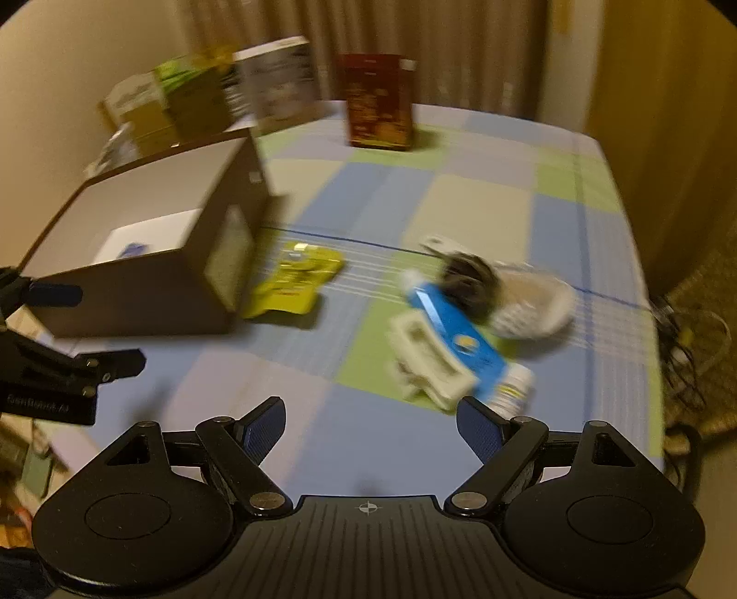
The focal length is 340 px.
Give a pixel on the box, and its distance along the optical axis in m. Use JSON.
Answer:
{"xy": [152, 300], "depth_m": 0.290}

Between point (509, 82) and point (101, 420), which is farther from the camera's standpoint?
point (509, 82)

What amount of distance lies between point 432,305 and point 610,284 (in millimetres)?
228

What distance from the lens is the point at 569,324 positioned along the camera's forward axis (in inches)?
11.97

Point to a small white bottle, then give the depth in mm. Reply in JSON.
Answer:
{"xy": [514, 390], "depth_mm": 244}

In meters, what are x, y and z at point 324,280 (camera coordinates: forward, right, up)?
(0.366, -0.043, 0.043)

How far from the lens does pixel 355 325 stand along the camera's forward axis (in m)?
0.33

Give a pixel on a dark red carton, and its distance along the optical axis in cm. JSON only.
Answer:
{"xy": [380, 99], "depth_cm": 44.5}

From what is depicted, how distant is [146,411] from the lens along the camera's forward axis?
0.29 m

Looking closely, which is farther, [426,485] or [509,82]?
[509,82]

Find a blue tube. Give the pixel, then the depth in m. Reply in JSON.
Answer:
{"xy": [461, 341], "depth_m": 0.290}

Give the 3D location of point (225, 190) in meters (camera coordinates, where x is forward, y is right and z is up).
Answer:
(0.316, -0.143, 0.133)

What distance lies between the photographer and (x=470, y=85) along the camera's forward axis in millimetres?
1207

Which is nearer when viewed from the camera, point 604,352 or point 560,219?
point 604,352

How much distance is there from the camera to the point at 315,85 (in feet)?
1.85

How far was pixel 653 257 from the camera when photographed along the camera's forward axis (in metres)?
0.68

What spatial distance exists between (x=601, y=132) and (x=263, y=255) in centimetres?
69.8

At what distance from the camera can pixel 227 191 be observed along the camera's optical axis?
0.32m

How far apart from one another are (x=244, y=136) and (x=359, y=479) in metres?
0.42

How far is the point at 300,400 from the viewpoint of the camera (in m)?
0.29

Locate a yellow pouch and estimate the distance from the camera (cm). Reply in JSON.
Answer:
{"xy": [295, 286], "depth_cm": 33.8}

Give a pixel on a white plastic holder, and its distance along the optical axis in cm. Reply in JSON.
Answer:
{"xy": [429, 364], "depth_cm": 26.8}

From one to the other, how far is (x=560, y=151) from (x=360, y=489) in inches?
24.21
